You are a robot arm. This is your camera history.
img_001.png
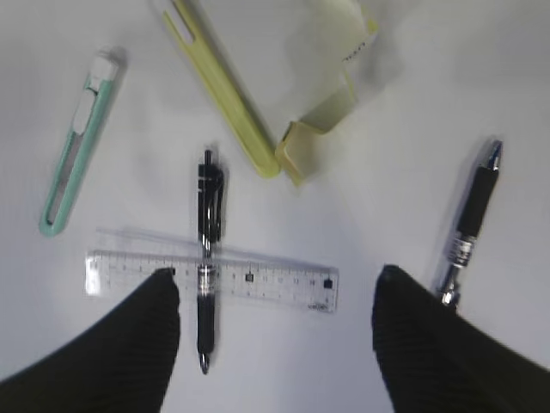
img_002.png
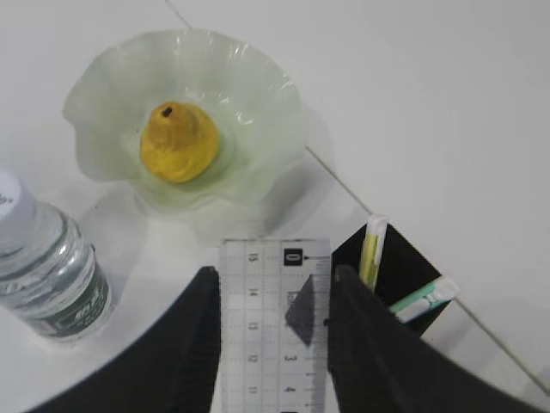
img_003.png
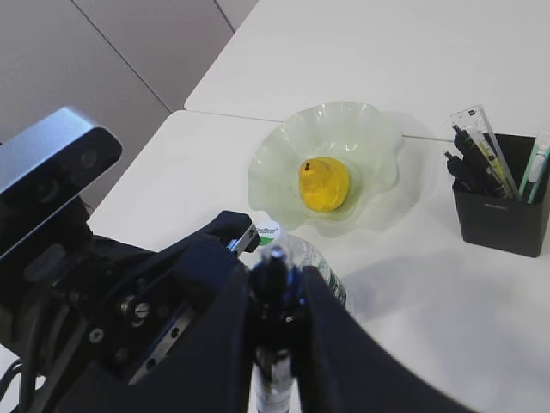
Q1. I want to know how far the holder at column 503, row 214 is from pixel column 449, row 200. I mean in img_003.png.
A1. Looks like 4.5 inches.

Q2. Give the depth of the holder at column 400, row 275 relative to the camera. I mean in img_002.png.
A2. Roughly 12.6 inches from the viewpoint.

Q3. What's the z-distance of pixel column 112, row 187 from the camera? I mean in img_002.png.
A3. Pixel column 112, row 187 sits about 16.0 inches away.

